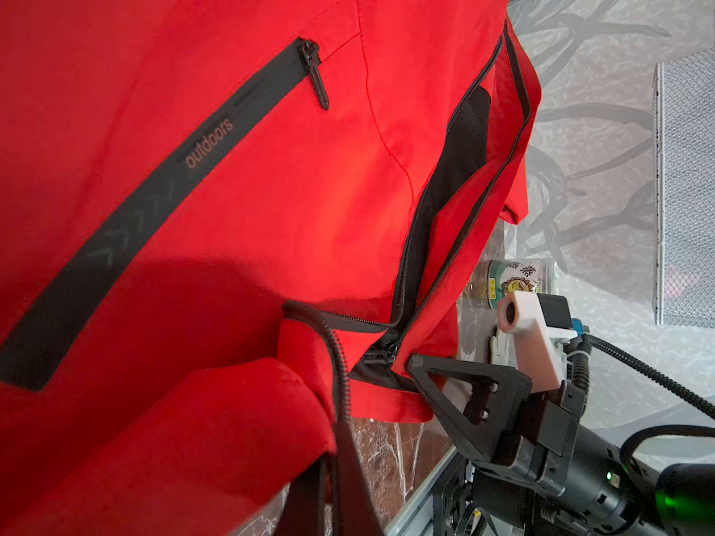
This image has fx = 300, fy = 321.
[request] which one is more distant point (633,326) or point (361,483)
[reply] point (633,326)
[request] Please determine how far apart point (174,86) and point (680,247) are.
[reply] 61.3 centimeters
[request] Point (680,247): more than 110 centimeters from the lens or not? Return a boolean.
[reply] false
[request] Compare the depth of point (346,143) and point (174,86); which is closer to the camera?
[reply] point (174,86)
